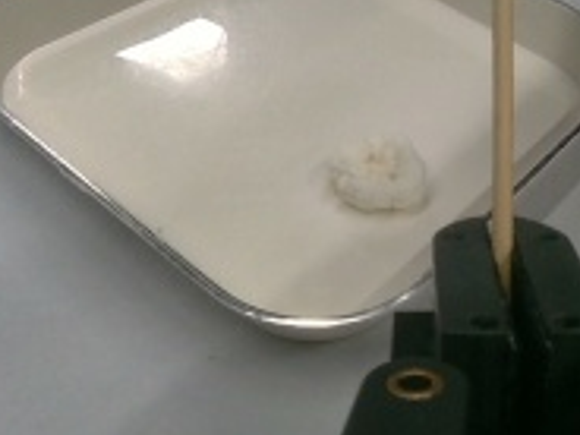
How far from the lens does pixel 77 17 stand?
8.90 inches

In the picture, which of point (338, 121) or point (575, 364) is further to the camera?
point (338, 121)

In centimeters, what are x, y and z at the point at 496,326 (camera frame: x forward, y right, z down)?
(7.4, 2.3, 1.2)

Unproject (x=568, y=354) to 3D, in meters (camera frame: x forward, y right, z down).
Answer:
(0.068, 0.029, 0.015)

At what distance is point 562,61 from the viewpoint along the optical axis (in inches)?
8.46

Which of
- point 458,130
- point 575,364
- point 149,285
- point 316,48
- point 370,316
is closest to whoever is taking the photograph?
point 575,364

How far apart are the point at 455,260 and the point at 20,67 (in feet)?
0.547

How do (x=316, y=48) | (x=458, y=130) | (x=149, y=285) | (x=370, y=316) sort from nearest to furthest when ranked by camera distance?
(x=370, y=316) < (x=149, y=285) < (x=458, y=130) < (x=316, y=48)

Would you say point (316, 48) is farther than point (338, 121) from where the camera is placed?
Yes

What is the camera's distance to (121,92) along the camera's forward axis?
210 millimetres

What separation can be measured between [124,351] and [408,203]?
0.248 feet

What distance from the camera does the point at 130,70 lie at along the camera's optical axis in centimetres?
21.6

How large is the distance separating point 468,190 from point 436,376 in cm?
12.1

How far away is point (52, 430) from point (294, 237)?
6.7cm

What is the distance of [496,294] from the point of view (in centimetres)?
8.0

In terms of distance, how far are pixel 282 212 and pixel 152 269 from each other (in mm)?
34

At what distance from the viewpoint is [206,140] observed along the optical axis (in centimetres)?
19.7

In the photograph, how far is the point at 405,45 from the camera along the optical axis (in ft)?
0.737

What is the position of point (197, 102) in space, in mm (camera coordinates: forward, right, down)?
(207, -25, -33)

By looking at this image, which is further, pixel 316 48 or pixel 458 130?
pixel 316 48

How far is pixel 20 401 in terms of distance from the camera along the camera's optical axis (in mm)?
151

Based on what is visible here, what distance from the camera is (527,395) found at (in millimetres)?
76
